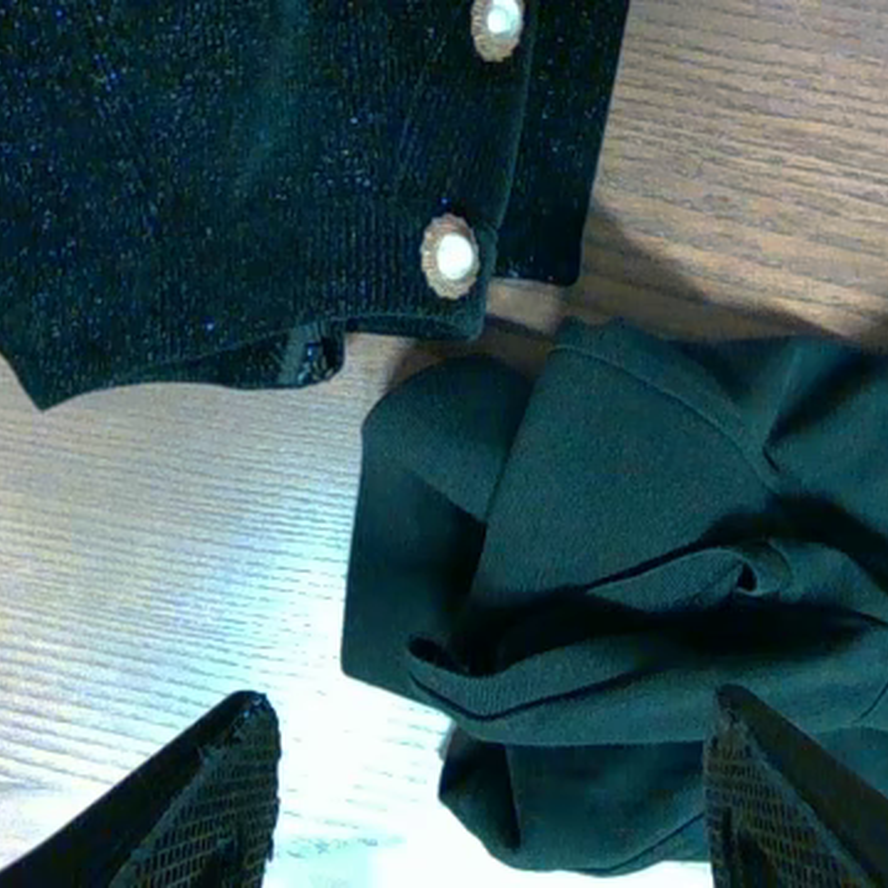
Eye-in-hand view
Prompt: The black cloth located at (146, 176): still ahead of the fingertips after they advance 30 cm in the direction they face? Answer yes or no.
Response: no

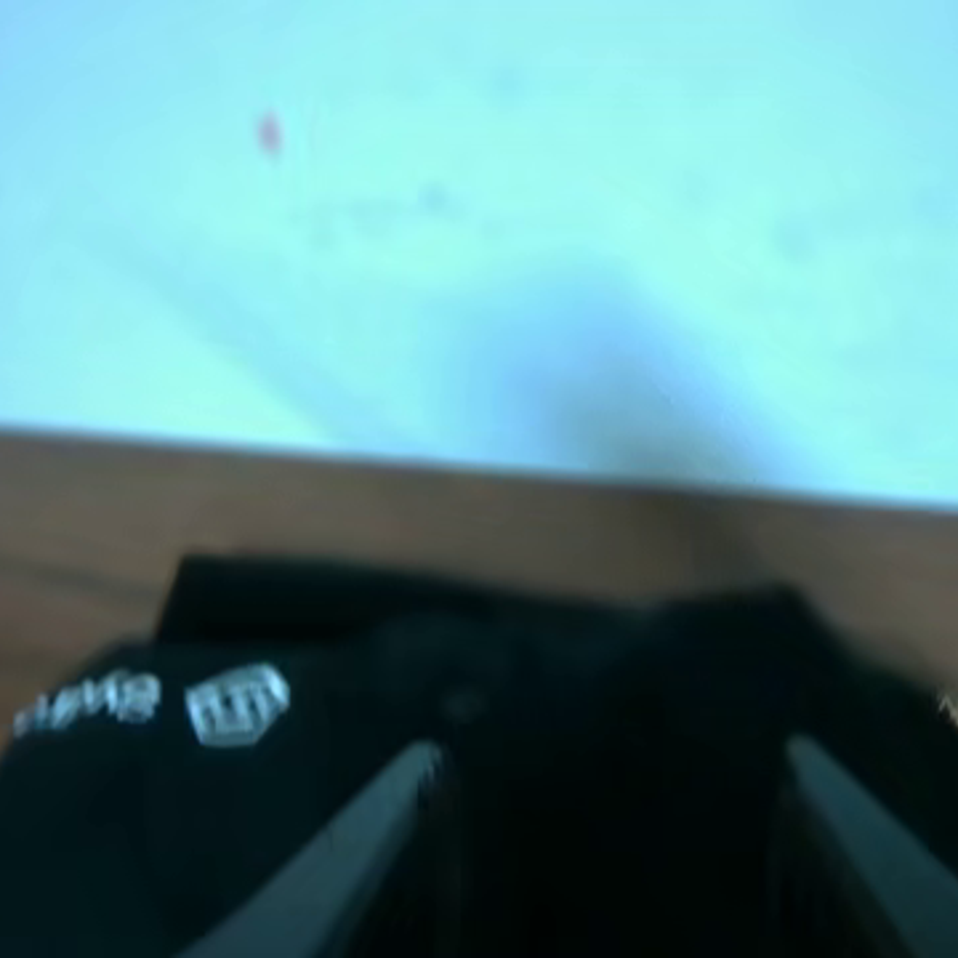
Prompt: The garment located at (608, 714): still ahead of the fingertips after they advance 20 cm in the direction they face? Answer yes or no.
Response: no

